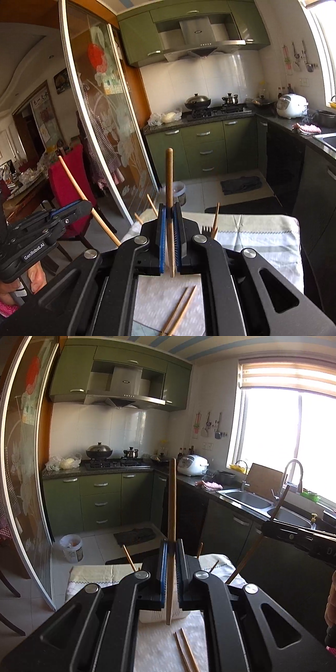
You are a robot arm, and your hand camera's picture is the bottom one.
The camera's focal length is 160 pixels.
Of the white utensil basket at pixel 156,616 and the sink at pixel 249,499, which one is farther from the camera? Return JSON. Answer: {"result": "sink"}
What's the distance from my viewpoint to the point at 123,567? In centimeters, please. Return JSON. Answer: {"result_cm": 50.1}
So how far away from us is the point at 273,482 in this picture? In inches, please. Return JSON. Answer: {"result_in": 45.7}
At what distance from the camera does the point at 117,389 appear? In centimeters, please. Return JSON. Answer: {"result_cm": 142.2}
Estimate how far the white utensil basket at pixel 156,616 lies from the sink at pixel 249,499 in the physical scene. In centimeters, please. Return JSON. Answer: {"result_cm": 123.0}
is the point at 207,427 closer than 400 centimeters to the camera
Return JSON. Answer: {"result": true}
